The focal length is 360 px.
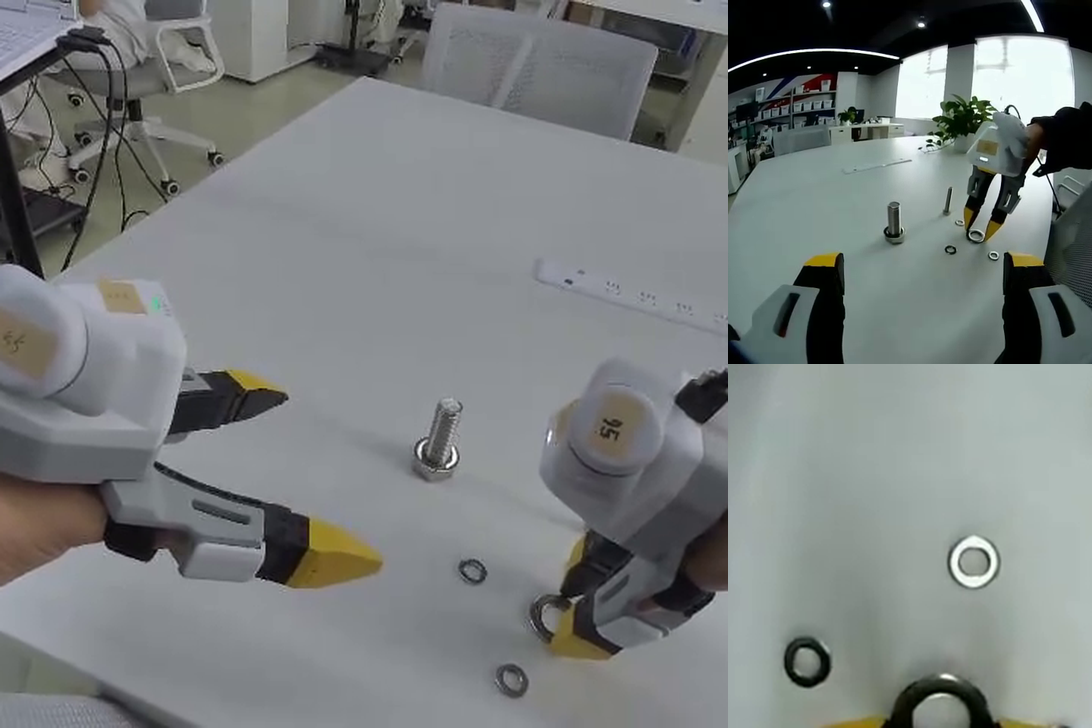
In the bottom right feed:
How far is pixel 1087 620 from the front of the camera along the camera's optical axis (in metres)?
0.124

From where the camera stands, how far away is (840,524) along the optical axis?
13.9cm

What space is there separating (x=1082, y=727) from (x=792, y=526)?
0.138 meters

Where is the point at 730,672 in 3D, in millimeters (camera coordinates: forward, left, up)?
(128, 73, -50)

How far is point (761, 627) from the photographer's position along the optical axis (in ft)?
0.433

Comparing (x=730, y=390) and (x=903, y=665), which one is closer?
(x=903, y=665)

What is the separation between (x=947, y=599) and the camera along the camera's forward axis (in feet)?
0.425

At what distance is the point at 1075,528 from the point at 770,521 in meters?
0.122

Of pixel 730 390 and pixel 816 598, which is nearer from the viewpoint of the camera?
pixel 816 598

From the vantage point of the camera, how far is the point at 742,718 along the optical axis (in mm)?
124

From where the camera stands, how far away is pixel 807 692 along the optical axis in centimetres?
12.5

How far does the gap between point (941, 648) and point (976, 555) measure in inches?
1.42

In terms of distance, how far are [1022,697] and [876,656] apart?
0.182ft

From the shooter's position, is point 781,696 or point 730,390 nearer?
point 781,696

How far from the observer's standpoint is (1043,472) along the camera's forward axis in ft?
0.455

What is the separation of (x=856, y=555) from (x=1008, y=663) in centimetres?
6.9

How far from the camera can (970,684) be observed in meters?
0.119

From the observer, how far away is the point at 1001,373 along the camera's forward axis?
0.497 feet

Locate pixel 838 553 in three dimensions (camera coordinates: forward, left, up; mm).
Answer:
(136, 27, -3)

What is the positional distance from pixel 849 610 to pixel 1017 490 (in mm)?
79

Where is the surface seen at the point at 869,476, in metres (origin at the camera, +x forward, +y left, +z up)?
(0.143, 0.016, 0.028)
